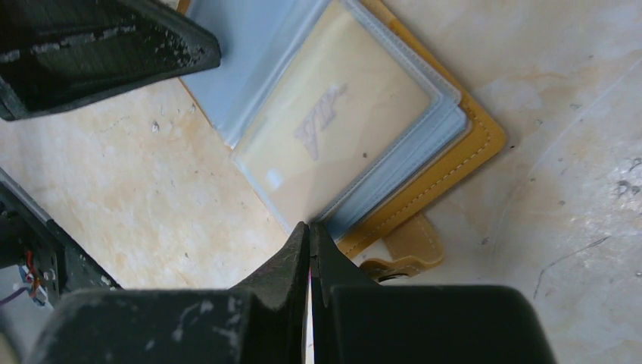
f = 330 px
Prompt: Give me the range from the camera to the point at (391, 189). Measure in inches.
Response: 5.0

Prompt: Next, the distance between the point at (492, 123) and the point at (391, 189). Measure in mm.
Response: 41

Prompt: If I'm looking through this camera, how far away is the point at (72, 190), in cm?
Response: 31.7

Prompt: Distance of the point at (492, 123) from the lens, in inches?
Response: 4.2

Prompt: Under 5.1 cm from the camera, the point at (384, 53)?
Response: Nope.

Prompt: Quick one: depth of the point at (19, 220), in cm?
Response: 38.6

